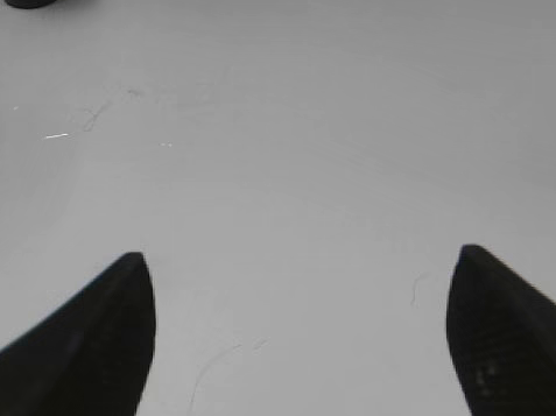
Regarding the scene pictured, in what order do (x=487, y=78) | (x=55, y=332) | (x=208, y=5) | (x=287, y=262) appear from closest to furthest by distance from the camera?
(x=55, y=332) < (x=287, y=262) < (x=487, y=78) < (x=208, y=5)

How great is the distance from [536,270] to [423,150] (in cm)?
11.2

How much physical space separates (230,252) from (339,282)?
2.81 inches

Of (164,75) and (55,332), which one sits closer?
(55,332)

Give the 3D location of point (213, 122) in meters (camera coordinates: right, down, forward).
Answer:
(-0.047, -0.063, 0.424)

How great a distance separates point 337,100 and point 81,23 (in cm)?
23.1

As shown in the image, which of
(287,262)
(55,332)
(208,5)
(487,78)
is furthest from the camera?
(208,5)

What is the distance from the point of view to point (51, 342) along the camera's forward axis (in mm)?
87

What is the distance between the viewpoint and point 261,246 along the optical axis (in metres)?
0.365

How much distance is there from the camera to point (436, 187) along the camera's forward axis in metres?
0.387

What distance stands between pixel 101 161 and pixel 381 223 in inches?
7.79

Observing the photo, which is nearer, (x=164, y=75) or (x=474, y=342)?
(x=474, y=342)

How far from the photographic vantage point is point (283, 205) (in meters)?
0.382

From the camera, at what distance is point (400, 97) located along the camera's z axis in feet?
1.428

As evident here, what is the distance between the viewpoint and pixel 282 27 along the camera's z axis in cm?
48.3

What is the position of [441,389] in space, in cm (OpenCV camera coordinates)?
(8.9, 9.8, 31.3)

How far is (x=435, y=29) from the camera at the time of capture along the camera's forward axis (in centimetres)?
47.8

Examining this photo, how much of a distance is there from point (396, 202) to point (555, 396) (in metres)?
0.308

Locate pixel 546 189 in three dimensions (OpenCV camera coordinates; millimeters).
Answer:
(183, -13, 384)

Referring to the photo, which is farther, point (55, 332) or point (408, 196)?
point (408, 196)

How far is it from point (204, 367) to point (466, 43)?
13.12 inches

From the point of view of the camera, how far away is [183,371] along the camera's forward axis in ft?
1.062

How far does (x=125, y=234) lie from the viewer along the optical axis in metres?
0.373
